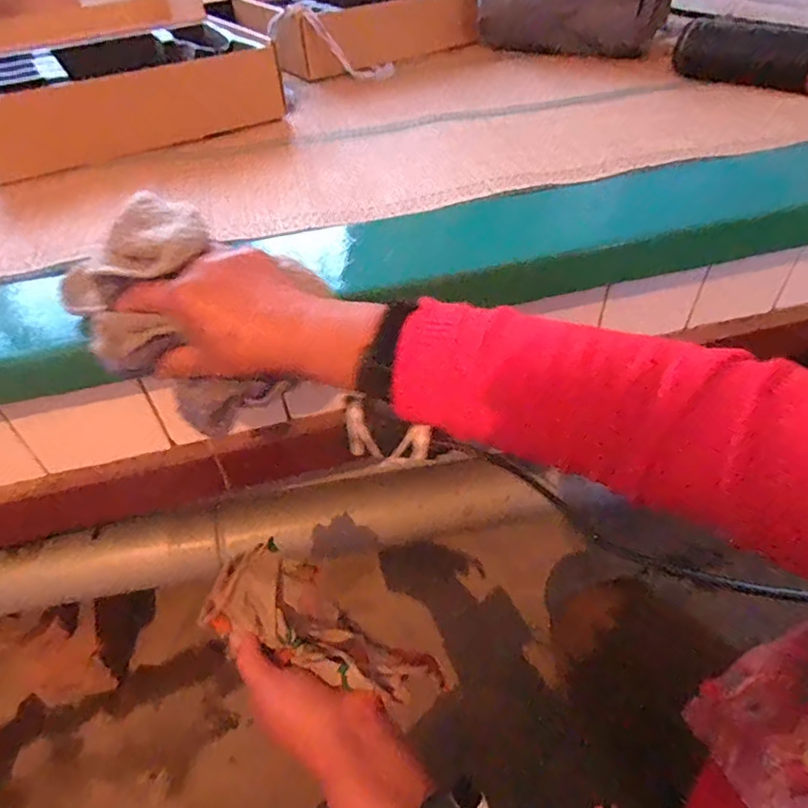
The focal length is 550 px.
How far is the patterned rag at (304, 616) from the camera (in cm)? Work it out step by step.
Endpoints: (232, 558), (446, 690)
True span ≈ 19.0 cm
Apparent span = √((446 - 232)² + (690 - 558)²) = 251 px
Distance from the camera = focal length × true span / apparent span = 550 × 19.0 / 251 = 41.6 cm
